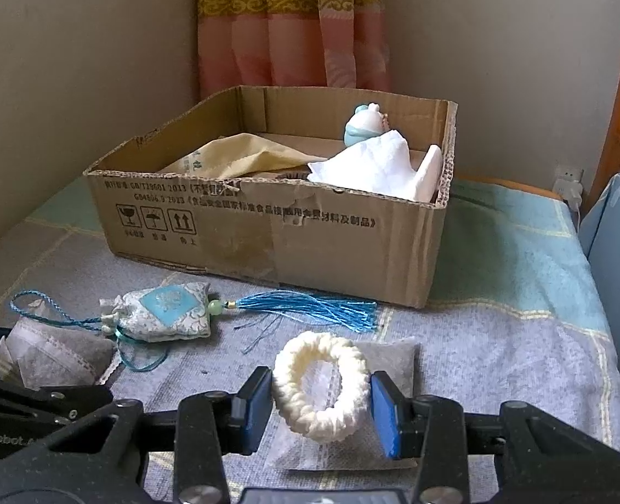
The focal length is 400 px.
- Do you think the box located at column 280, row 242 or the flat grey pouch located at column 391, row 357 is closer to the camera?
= flat grey pouch
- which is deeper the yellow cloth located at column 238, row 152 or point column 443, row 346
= yellow cloth located at column 238, row 152
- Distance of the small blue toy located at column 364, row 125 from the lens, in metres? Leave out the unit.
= 0.383
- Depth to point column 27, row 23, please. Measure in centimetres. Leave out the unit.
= 34.1
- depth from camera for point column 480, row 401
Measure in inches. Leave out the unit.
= 7.5
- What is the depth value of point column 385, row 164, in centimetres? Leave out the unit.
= 32.6
